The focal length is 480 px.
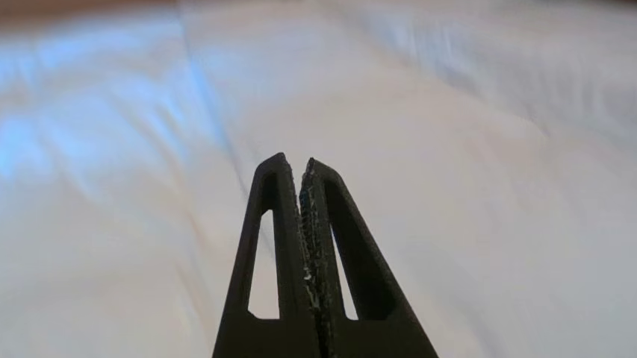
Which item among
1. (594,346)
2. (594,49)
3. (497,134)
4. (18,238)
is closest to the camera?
(594,346)

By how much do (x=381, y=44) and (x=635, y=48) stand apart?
1.420 ft

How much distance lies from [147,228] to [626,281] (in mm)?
447

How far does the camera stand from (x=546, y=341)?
375 mm

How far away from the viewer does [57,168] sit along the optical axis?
629mm

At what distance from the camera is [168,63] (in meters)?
1.006

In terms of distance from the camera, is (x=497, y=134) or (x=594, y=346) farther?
(x=497, y=134)

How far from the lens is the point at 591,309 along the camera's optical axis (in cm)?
39.6

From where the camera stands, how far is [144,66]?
988mm

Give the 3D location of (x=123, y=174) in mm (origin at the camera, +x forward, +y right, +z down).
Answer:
(614, -259, -6)

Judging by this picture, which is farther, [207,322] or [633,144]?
[633,144]

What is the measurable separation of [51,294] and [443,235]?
374 mm

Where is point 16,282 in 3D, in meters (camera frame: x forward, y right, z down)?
(0.433, -0.293, 0.100)

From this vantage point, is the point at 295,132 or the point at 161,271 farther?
the point at 295,132

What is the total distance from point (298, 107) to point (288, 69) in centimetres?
18.7

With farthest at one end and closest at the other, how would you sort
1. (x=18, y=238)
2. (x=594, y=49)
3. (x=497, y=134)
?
1. (x=594, y=49)
2. (x=497, y=134)
3. (x=18, y=238)

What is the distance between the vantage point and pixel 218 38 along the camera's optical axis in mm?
1129

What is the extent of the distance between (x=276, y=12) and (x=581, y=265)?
3.643 ft

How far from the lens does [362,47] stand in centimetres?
100.6

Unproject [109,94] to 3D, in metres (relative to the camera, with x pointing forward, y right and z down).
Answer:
(0.858, -0.388, -0.157)

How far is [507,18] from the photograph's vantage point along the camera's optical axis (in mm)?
1010

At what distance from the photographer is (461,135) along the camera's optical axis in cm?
62.8

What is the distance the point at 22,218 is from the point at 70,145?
18.6cm
